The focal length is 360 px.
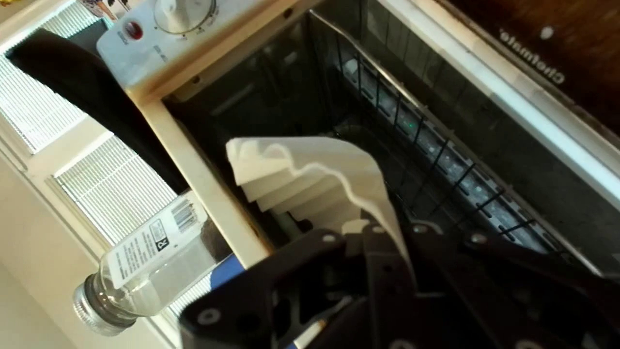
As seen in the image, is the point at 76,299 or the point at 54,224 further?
the point at 54,224

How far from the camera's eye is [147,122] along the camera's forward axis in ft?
0.782

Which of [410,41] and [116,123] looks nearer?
[116,123]

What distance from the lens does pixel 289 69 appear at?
28.4 cm

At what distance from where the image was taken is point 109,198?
2160mm

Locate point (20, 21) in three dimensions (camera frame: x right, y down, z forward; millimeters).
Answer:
(-1712, -904, 2083)

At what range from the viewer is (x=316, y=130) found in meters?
0.390

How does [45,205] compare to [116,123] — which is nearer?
[116,123]

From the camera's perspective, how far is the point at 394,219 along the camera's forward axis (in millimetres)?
137

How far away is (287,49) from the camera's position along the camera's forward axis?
0.264 meters

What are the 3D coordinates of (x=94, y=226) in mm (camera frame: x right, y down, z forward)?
(-1313, 305, 2138)

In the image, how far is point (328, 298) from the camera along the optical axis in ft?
0.404

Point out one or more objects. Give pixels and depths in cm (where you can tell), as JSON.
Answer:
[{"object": "wire rack", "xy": [426, 121]}, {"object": "white toaster oven", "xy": [198, 179], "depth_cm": 20.4}]

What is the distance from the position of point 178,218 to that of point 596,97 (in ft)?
0.802

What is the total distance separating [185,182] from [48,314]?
8.224 ft

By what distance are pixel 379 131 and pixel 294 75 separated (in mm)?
100

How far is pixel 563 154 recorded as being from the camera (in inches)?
7.13

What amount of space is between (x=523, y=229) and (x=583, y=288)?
18.7 cm
